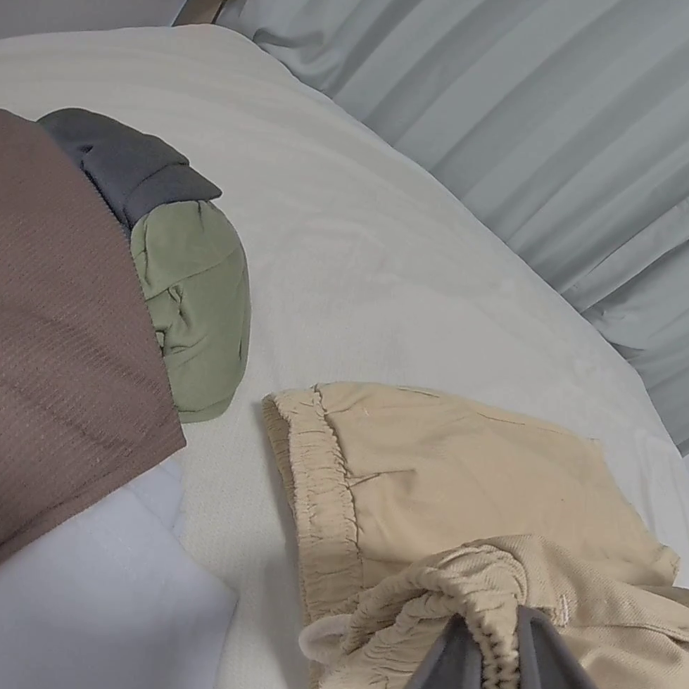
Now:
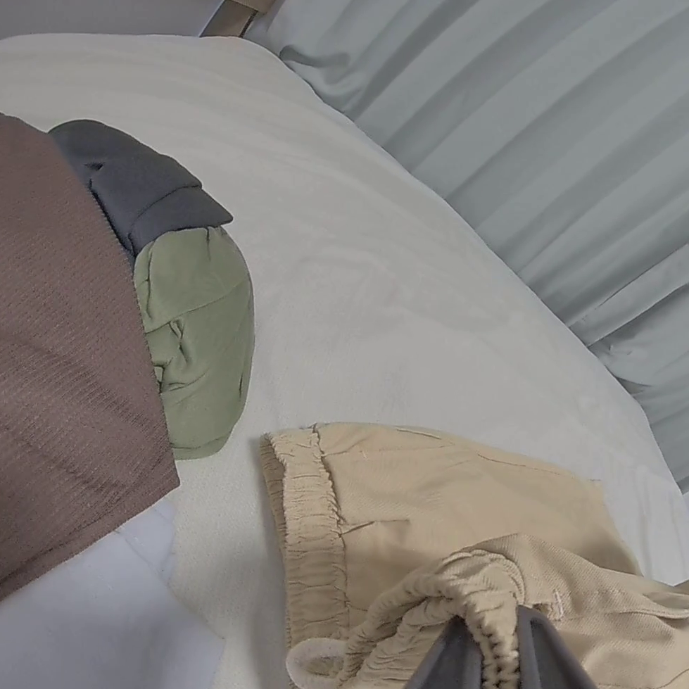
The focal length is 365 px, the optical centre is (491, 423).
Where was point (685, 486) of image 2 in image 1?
[684, 449]
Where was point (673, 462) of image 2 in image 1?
[671, 426]
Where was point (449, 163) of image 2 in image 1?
[430, 136]
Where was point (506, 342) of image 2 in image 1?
[498, 308]
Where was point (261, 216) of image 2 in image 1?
[248, 191]
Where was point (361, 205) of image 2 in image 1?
[346, 179]
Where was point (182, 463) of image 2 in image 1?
[187, 425]
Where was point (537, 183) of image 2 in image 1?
[521, 150]
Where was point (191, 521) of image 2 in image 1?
[199, 481]
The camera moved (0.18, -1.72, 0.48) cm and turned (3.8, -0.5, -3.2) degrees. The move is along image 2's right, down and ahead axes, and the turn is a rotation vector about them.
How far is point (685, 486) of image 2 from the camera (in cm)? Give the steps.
In image 1: (684, 449)
Lens distortion: too large to triangulate
Estimated depth ≈ 201.9 cm
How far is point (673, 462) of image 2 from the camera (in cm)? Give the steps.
In image 1: (671, 426)
Lens distortion: too large to triangulate
Estimated depth ≈ 190.3 cm
